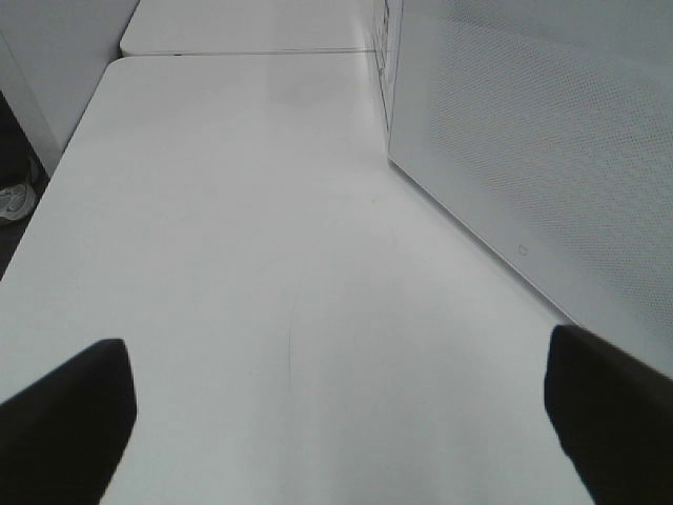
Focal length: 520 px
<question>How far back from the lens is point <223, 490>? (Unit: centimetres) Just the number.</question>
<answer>32.9</answer>
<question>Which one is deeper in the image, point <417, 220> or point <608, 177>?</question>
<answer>point <417, 220></answer>
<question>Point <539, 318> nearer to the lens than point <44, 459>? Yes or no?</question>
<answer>no</answer>
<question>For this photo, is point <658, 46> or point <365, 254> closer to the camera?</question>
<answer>point <658, 46></answer>
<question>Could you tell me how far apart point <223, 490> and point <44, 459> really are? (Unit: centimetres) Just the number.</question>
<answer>27.3</answer>
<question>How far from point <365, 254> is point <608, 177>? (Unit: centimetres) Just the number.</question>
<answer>20.5</answer>
